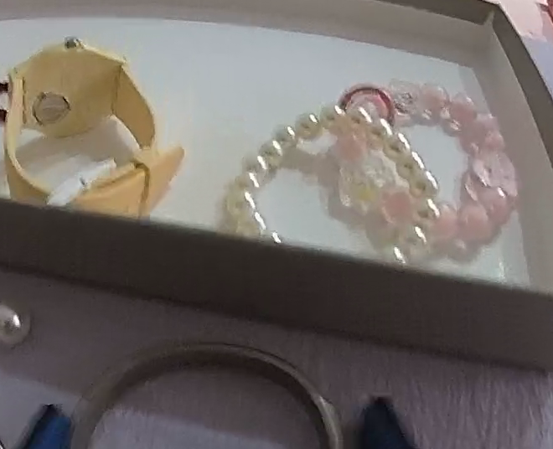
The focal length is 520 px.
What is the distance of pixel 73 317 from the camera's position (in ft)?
0.447

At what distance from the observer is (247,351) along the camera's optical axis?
128 millimetres

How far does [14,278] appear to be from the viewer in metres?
0.143

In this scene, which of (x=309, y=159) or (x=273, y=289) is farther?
(x=309, y=159)

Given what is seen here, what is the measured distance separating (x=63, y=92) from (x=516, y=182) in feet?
0.565

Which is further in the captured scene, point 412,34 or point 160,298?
point 412,34

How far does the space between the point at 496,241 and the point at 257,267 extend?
9.1 centimetres

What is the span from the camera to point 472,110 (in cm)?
20.6

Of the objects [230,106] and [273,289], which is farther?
[230,106]

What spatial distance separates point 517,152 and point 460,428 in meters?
0.119

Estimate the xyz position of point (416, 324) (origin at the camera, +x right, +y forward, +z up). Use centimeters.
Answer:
(3.6, 12.7, -2.5)

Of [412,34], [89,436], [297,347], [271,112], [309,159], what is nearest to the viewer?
[89,436]

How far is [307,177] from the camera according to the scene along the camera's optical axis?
0.595ft

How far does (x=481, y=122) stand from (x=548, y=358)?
10.8cm

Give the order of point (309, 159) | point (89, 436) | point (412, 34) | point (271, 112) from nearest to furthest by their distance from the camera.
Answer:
point (89, 436) < point (309, 159) < point (271, 112) < point (412, 34)

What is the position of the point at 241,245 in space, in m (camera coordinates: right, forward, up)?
(-0.008, 0.116, -0.005)

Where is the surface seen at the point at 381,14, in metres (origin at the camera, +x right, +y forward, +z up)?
(0.060, 0.266, 0.116)

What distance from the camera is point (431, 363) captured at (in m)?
0.135

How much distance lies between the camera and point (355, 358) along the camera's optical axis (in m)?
0.135

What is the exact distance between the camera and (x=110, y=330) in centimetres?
13.5

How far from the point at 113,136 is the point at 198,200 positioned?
5.0 centimetres

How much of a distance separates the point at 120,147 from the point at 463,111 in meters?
0.140

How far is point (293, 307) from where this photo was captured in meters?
0.131
